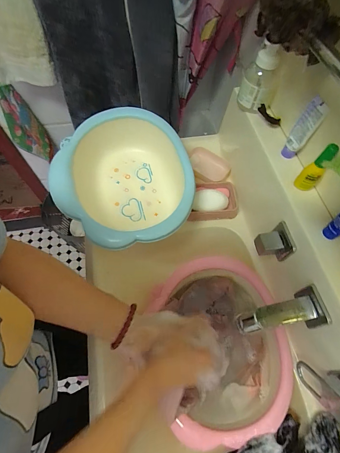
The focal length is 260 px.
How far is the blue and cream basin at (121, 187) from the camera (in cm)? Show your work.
Edge pixels: (48, 178), (194, 178)
Physical size ≈ 31.7 cm
Size in the image = 194 - 48 = 146 px
Depth = focal length × physical size / size in the image = 260 × 31.7 / 146 = 56.5 cm
